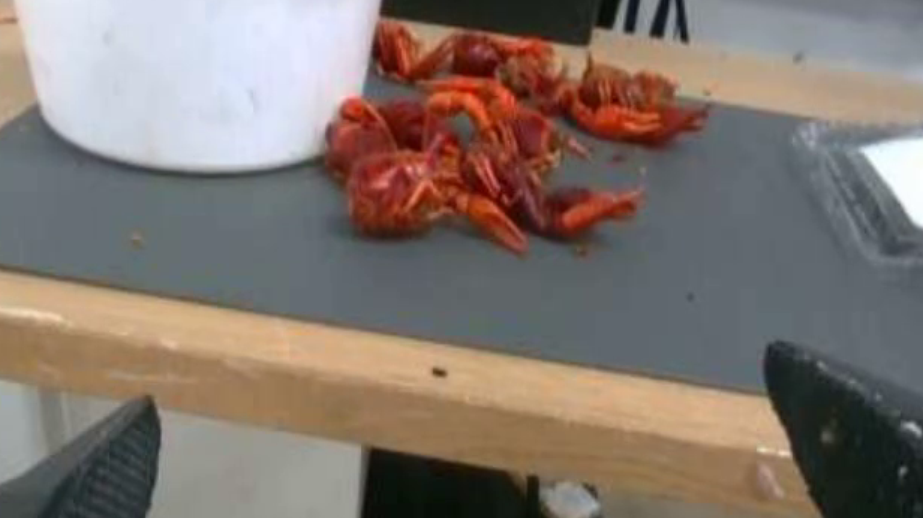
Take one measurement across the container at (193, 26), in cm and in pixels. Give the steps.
Real span ≈ 17.8 cm
Opposite edges: (15, 4), (368, 49)
Span in pixels = √((368 − 15)² + (49 − 4)²) = 356 px
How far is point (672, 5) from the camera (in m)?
2.429
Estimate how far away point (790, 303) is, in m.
0.339
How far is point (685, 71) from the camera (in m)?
0.711
